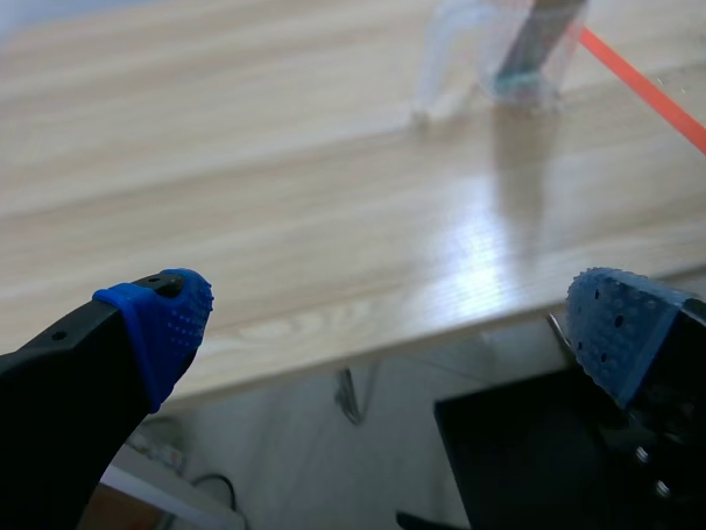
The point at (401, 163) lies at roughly 0.375 metres from the camera.
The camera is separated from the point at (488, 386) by 0.981 metres.
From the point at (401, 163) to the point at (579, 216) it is 0.140 metres.
